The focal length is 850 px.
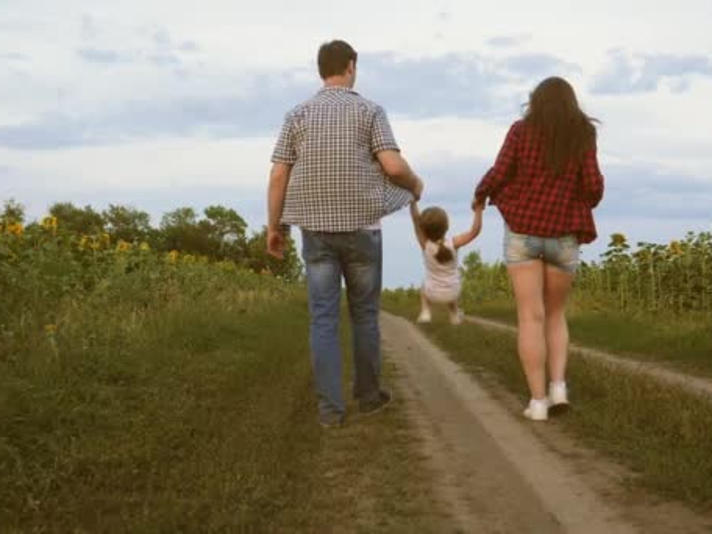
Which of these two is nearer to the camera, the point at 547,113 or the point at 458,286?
the point at 547,113

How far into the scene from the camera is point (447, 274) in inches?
446

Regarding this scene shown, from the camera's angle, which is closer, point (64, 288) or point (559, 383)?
point (559, 383)

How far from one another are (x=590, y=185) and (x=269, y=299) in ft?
59.1

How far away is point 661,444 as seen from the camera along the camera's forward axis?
4396mm

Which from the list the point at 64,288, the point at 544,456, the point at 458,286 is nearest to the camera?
the point at 544,456

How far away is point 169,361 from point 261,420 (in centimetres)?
253

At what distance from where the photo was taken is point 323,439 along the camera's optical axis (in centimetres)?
498

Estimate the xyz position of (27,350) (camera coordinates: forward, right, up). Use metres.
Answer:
(6.23, -2.40, -0.61)

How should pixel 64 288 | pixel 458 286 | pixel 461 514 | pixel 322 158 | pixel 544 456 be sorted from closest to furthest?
pixel 461 514 < pixel 544 456 < pixel 322 158 < pixel 64 288 < pixel 458 286

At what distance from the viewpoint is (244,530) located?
3243mm

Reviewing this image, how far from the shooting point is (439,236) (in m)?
6.88

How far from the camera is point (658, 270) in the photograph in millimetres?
15287

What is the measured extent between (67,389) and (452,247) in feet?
15.5

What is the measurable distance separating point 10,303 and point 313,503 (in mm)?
4034

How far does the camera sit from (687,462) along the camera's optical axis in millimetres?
3943

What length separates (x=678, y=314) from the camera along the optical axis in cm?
1450

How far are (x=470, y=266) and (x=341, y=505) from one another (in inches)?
1456

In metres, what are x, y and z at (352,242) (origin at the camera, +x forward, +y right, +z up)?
(5.46, -0.02, 0.15)

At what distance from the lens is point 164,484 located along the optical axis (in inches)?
156

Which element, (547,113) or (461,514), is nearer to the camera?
(461,514)

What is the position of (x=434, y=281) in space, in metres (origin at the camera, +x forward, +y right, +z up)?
(11.47, 1.06, -0.20)

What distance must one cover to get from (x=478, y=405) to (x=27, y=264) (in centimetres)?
454
